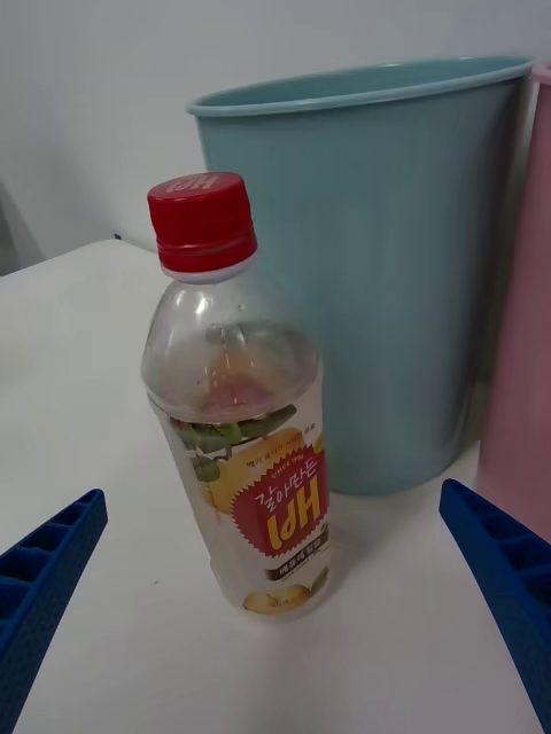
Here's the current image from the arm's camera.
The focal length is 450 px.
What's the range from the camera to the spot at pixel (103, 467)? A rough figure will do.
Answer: 34 centimetres.
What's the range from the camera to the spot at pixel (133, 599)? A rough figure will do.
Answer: 25 centimetres.
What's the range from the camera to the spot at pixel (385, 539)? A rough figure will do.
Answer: 26 centimetres.
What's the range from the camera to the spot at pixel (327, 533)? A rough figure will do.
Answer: 22 centimetres.
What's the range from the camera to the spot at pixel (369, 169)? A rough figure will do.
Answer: 17 centimetres.
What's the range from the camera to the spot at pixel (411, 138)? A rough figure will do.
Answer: 16 centimetres.
